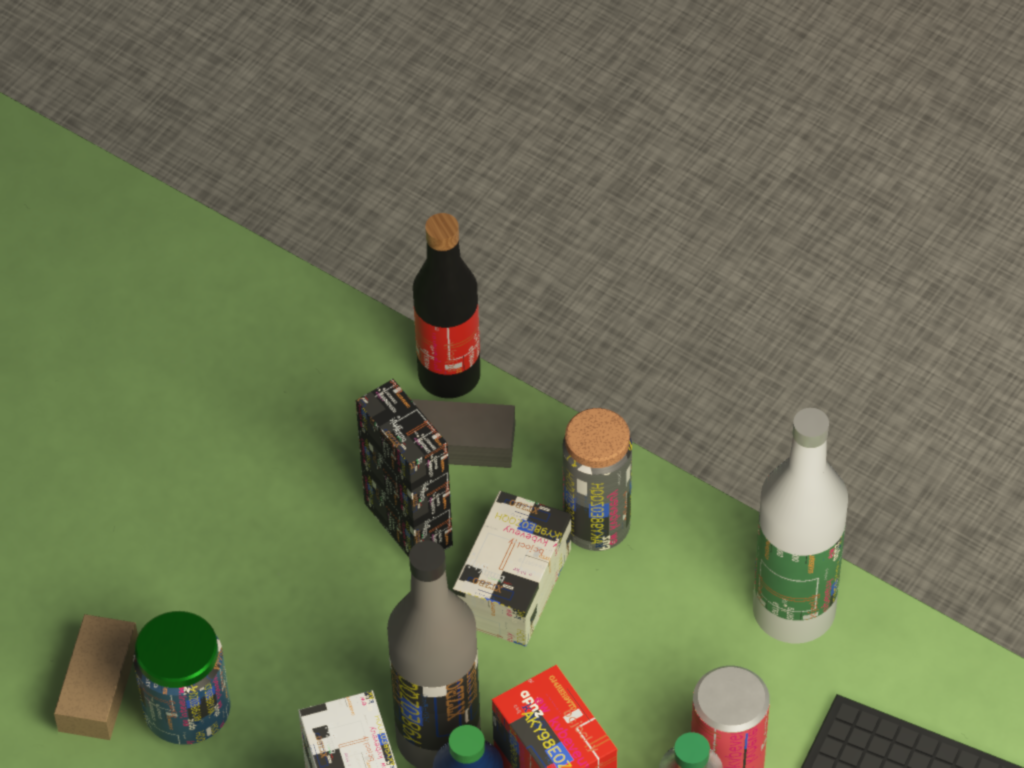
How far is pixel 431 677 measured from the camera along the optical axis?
3152 millimetres

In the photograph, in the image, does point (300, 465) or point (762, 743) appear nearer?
point (762, 743)

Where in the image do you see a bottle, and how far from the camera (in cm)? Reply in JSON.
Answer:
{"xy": [432, 660], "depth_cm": 313.3}

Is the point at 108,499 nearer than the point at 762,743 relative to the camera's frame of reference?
No

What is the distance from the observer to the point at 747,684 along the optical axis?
3.19m

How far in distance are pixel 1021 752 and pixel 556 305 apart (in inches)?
54.19

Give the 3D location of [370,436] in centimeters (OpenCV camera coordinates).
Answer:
(-12.7, 4.7, 332.8)

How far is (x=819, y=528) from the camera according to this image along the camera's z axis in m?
3.21

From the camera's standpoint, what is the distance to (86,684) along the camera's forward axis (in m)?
3.31

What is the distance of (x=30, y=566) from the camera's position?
11.216ft

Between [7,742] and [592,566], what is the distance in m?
0.56

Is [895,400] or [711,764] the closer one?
[711,764]

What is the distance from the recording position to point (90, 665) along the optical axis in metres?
3.32

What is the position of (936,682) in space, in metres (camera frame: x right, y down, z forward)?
(0.382, 0.269, 3.334)

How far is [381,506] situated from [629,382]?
3.612 feet

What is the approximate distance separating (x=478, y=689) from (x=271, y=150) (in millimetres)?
1578

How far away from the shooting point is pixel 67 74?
476.0 cm

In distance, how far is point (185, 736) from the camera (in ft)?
10.79
